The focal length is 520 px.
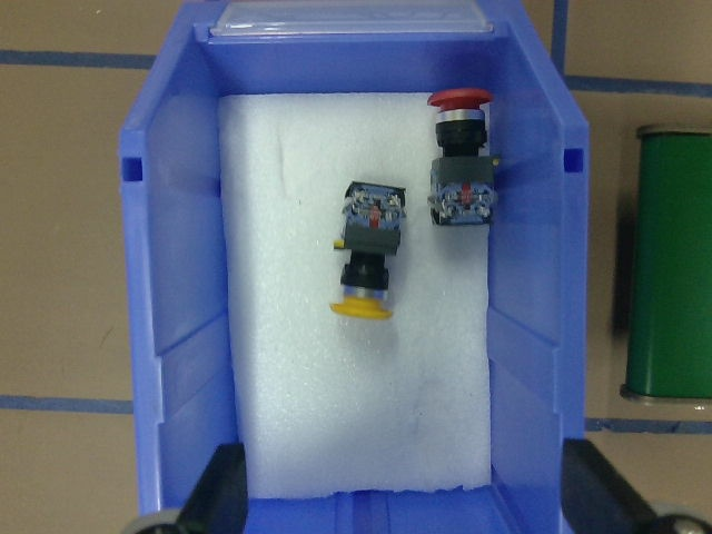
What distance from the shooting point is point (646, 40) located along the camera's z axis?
13.33 inches

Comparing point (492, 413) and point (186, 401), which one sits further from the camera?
point (492, 413)

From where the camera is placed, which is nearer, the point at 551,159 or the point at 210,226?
the point at 551,159

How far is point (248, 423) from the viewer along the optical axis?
321 millimetres

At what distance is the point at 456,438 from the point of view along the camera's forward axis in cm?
33.4

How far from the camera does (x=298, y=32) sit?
27.8 centimetres

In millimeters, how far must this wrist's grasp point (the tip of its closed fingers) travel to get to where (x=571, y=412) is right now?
113

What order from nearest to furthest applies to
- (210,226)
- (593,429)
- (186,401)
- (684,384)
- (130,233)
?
1. (130,233)
2. (186,401)
3. (210,226)
4. (684,384)
5. (593,429)

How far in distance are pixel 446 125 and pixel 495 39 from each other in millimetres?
52

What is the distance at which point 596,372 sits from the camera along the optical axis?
1.154 ft

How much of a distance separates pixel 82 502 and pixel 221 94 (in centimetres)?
28.7

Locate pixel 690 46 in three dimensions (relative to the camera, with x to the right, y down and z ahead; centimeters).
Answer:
(21.9, -14.8, 33.9)

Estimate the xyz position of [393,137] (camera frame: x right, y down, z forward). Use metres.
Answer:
(0.021, -0.081, 0.317)

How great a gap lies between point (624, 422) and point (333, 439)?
200 millimetres

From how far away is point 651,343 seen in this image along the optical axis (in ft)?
1.065

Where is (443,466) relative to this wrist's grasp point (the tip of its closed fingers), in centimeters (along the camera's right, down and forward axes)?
(4.2, 7.1, 17.5)

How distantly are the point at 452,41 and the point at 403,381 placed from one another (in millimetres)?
201

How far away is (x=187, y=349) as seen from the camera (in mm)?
264

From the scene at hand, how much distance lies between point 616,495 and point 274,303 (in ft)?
0.750

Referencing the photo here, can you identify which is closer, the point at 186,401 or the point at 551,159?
the point at 551,159

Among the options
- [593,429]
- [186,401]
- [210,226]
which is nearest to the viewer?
[186,401]

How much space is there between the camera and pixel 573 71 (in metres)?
0.339

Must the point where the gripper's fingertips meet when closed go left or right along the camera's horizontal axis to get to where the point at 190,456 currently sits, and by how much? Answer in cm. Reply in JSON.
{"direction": "left", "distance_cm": 9.9}

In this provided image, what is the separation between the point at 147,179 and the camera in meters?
0.226

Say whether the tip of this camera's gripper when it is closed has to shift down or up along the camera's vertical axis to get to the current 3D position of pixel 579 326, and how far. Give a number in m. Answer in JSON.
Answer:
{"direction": "up", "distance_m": 0.031}

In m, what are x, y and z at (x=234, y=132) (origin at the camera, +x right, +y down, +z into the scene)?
(-0.076, -0.083, 0.316)

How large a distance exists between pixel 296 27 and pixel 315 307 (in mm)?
159
